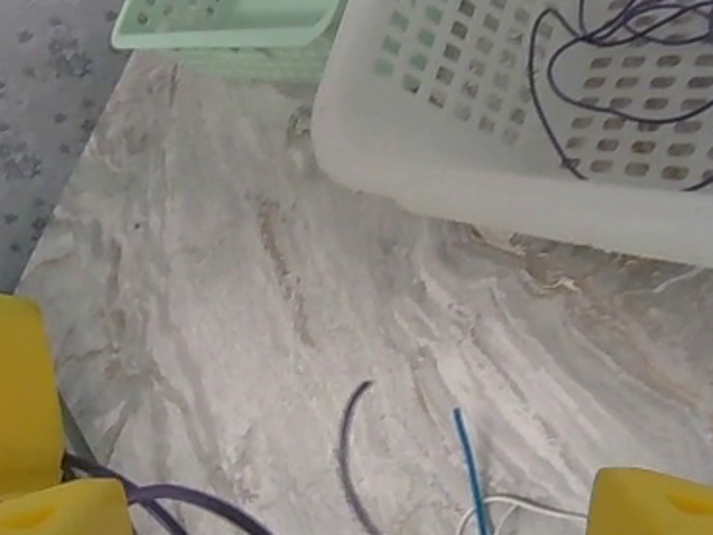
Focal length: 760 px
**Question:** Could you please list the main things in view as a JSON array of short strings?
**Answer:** ["white plastic basket", "light green plastic basket", "dark purple cables", "blue cable", "white cable", "marble-patterned surface", "yellow gripper parts"]

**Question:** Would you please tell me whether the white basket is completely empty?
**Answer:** No, it has dark cable inside.

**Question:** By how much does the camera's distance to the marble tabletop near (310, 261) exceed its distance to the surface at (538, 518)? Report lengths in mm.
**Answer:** About 138mm.

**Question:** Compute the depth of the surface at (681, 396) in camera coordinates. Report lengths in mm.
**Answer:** About 271mm.

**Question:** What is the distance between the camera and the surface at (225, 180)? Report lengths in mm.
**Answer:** About 523mm.

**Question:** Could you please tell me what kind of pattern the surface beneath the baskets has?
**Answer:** Grey and beige marble-like veining

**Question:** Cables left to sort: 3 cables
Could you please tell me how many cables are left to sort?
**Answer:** 3 cables

